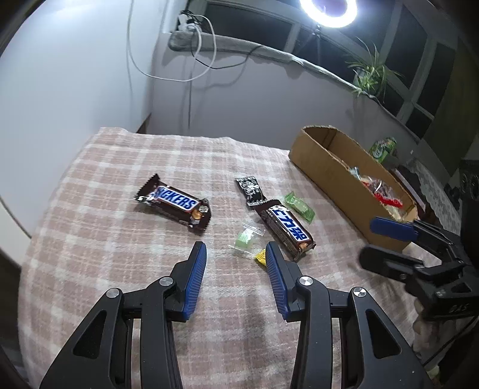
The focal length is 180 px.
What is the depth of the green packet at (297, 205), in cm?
23.8
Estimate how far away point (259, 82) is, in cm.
56.3
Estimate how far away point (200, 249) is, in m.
0.107
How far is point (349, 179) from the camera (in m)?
0.222
